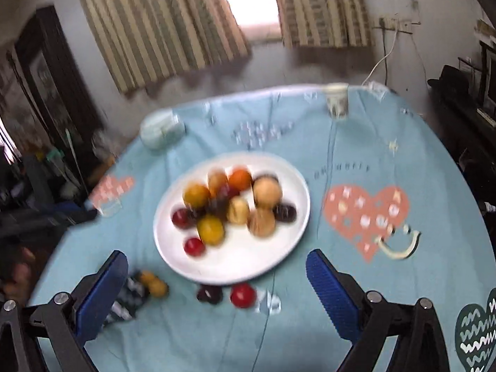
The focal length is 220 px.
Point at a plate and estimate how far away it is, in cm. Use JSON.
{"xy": [256, 256], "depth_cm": 28.5}
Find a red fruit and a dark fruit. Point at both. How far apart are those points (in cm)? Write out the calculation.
Red fruit: at (242, 294), depth ≈ 23.6 cm
Dark fruit: at (209, 293), depth ≈ 25.3 cm
Gap in the image plane ≈ 4.1 cm
Depth gap = 25.3 - 23.6 = 1.7 cm
Distance = √(gap in the image plane² + depth gap²) = √(4.1² + 1.7²) = 4.4 cm
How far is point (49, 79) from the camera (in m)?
1.10
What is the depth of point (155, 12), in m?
0.81
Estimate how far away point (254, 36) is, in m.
0.90
